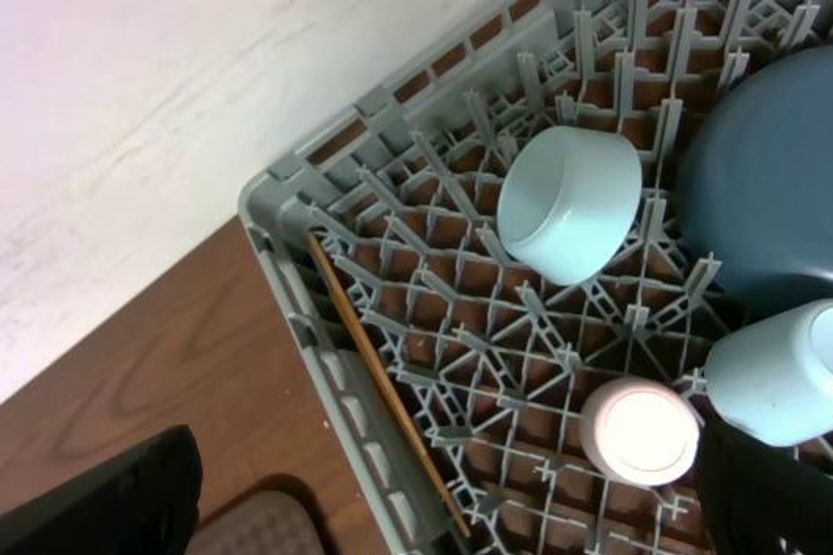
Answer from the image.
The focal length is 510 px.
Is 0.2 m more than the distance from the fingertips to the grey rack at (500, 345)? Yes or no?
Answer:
no
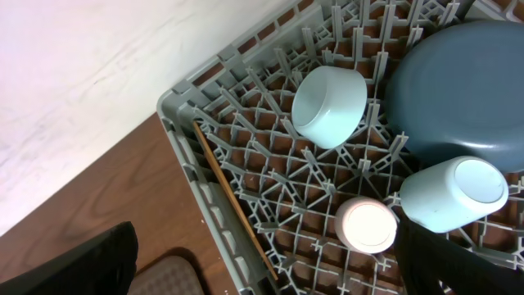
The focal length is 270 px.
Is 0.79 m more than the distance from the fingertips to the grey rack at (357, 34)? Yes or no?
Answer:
yes
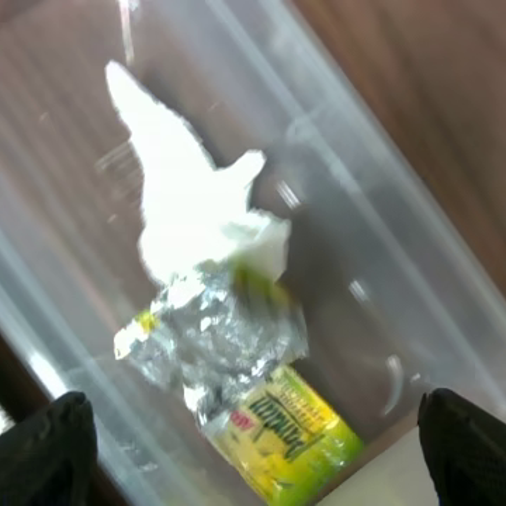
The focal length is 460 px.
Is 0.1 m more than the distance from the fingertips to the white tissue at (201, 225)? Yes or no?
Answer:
no
